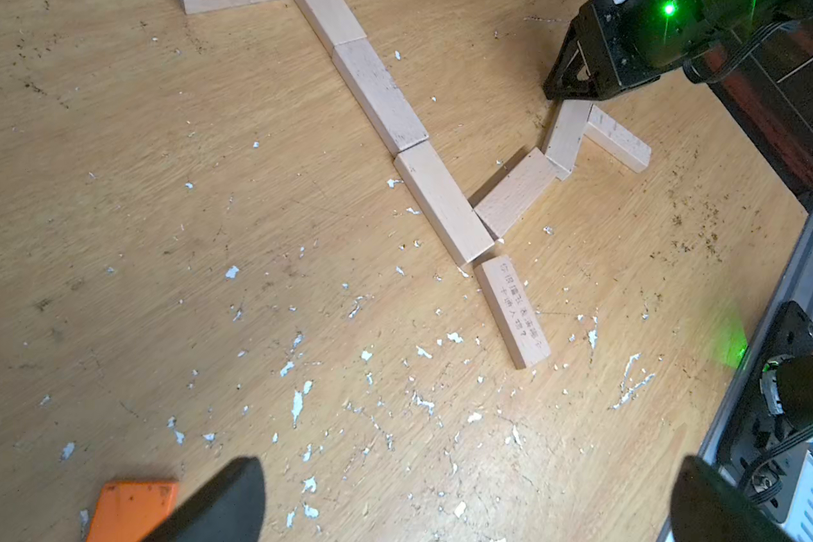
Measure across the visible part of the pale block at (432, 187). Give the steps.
True span: about 8.9 cm
Opposite edges: (408, 149), (477, 255)
Span in the image = sqrt((477 - 408)^2 + (255 - 149)^2) = 126 px
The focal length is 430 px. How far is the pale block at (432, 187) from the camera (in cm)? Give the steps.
Depth = focal length * true span / span in the image = 430 * 8.9 / 126 = 30.4 cm
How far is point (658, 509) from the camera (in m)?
0.317
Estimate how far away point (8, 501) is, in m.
0.187
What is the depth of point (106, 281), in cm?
22.8
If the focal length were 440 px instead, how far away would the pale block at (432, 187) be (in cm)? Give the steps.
Depth = focal length * true span / span in the image = 440 * 8.9 / 126 = 31.1 cm
